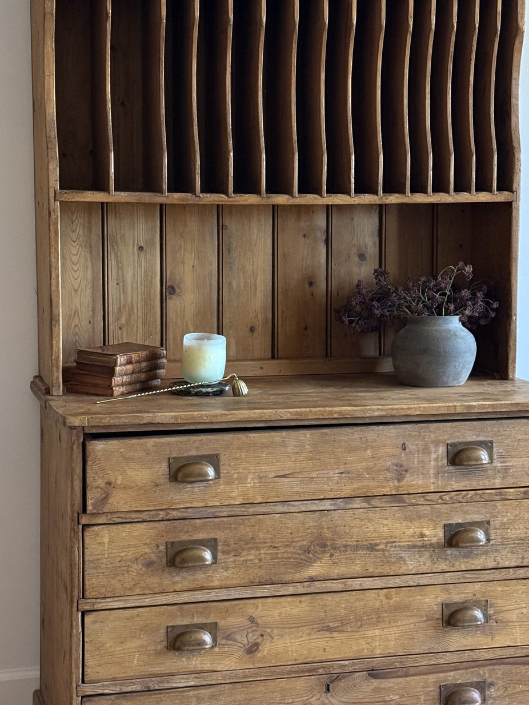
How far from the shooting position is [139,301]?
2.75 metres

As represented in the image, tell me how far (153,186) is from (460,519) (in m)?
1.00

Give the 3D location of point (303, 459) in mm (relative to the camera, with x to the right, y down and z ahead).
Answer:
(80, 223, 2397)

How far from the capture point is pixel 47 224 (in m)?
2.50

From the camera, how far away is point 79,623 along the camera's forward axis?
2.32 meters

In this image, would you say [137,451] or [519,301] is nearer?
[137,451]

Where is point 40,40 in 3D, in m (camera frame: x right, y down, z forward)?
(-0.48, -0.67, 2.49)

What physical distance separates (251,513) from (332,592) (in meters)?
0.25

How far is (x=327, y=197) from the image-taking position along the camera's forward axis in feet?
8.53

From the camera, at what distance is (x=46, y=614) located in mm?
2701

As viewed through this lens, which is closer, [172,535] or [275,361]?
[172,535]

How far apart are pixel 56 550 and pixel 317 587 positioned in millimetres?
576

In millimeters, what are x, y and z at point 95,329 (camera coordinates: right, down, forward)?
(-397, -54, 2716)

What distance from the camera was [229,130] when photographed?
2550mm

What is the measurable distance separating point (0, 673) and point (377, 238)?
55.1 inches

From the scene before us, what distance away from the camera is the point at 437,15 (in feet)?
8.84

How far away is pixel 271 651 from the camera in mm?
2418

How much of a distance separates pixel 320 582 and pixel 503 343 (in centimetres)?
77

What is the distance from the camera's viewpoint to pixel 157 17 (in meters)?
2.47

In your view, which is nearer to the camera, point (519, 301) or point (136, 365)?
point (136, 365)

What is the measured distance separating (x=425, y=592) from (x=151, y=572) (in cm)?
60
